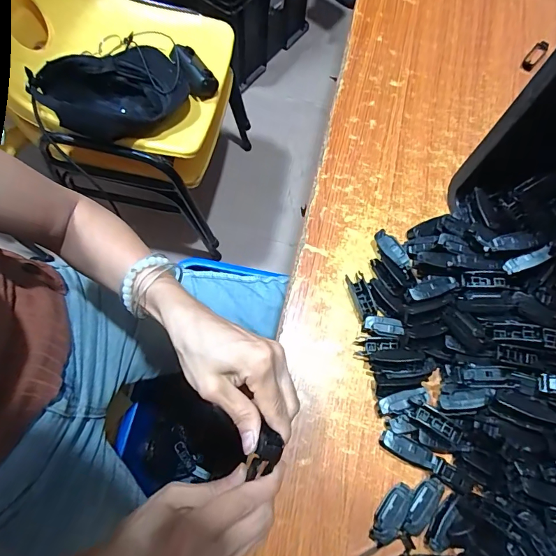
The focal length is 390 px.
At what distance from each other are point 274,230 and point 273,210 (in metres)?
0.06

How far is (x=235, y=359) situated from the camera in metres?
0.27

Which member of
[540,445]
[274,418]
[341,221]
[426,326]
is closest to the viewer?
[274,418]

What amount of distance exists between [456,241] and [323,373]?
0.19 m

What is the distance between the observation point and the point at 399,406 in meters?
0.35

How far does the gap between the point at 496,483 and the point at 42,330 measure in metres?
0.43

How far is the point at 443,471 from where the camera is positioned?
13.14 inches

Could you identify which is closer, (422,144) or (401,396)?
(401,396)

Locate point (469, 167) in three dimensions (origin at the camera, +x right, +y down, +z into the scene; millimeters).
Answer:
(193, -111, 393)

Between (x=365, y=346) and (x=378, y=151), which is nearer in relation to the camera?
(x=365, y=346)

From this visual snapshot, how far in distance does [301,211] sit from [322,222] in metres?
0.69

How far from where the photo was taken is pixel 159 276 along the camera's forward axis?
33.1 centimetres

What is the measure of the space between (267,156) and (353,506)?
0.98 metres

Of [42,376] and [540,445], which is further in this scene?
[42,376]

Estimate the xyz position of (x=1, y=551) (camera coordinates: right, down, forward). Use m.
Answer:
(-0.278, 0.275, 0.393)

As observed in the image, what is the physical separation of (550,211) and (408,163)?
6.19 inches

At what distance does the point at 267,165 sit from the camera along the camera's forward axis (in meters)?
1.13

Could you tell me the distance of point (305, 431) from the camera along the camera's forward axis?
1.162ft

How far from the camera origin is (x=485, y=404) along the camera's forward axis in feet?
1.06

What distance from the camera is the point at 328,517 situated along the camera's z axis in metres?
0.33

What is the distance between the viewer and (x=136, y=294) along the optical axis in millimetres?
339

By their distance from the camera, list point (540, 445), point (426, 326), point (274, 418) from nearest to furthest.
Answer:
point (274, 418)
point (540, 445)
point (426, 326)

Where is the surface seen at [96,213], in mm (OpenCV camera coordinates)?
(-176, -63, 377)
